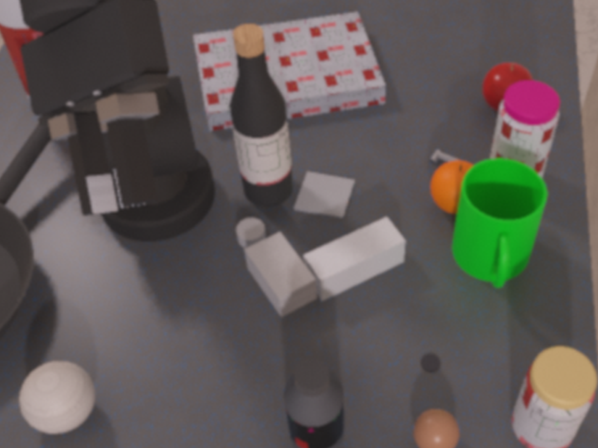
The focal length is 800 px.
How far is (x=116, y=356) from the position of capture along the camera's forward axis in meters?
0.839

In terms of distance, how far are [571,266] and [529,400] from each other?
0.235 m

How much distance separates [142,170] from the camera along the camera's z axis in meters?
0.528

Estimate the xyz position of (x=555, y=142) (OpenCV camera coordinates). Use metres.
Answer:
(0.325, -0.104, 0.993)

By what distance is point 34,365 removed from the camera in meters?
0.839

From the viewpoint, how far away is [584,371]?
0.676m

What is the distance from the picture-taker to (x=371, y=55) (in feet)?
3.501

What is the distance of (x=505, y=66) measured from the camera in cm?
99.8

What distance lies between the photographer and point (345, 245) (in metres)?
0.861

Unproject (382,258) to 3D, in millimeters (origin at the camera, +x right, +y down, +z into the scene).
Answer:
(91, 38, 865)

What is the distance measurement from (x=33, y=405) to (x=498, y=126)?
1.823ft

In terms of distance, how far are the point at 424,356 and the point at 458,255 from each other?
128 millimetres

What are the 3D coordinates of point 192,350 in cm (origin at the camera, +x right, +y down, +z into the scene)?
(-10.9, 13.1, 83.8)

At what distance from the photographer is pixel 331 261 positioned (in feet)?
2.784

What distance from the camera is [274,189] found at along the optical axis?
0.931 m
